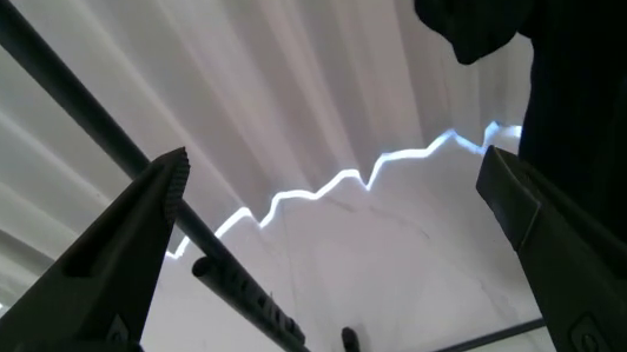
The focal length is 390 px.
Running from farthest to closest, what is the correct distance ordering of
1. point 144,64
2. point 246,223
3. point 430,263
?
point 246,223 > point 430,263 > point 144,64

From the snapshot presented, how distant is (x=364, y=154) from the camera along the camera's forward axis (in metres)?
1.18

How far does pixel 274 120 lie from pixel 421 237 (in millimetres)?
543

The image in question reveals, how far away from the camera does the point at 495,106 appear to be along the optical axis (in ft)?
3.66

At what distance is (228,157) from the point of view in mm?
1103

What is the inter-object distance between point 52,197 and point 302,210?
2.419 feet

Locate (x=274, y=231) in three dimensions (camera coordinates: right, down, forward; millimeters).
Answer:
(-134, 188, 1299)

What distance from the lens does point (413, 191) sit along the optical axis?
48.36 inches

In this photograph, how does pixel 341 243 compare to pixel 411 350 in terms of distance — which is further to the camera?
pixel 341 243

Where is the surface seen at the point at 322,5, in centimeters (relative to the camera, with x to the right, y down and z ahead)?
(1.9, -37.4, 83.2)

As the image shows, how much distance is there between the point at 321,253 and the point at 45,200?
0.81 metres

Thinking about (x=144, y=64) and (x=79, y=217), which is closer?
(x=144, y=64)

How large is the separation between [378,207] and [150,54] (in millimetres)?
787

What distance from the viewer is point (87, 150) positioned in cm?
97.4

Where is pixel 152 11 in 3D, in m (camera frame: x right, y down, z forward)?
(-0.332, -0.340, 0.772)

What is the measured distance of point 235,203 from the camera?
4.075ft

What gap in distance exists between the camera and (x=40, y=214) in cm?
108.3

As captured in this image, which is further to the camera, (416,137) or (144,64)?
(416,137)

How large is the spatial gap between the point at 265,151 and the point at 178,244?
0.47 meters

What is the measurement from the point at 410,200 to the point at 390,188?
75mm

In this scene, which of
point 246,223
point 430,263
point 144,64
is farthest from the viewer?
point 246,223

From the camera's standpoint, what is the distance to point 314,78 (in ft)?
3.17

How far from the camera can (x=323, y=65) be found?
94.0 centimetres
